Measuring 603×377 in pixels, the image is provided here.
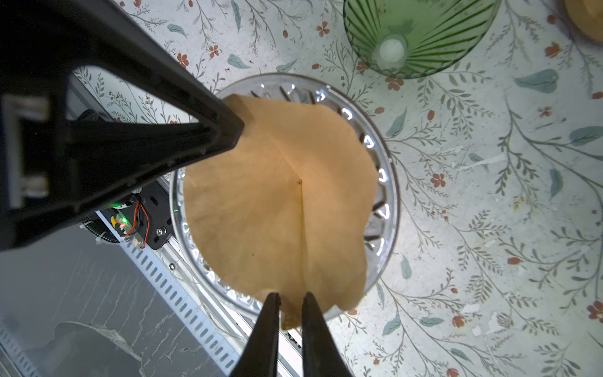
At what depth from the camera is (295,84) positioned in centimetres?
9.1

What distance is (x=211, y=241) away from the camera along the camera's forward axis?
0.381 ft

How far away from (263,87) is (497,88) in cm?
23.6

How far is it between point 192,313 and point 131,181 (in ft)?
0.982

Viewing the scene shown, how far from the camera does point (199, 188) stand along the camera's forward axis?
0.373 ft

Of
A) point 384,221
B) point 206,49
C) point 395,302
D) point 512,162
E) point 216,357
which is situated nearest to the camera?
point 384,221

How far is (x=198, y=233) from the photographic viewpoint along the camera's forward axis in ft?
0.375

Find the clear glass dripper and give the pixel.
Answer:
(388, 183)

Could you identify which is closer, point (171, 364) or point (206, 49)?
point (206, 49)

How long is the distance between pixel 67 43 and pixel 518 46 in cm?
30.7

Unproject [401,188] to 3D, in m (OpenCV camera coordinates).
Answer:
(0.119, 0.005, 0.227)

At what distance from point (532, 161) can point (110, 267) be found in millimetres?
545

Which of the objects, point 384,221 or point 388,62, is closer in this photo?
point 384,221

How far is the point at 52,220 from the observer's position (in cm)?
6.0

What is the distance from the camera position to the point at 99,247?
33.2cm

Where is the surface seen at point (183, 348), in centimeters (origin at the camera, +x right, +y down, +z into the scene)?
(-15.7, 22.6, 31.0)

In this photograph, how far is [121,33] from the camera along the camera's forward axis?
46mm

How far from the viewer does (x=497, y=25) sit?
0.639ft

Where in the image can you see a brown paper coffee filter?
[277, 195]
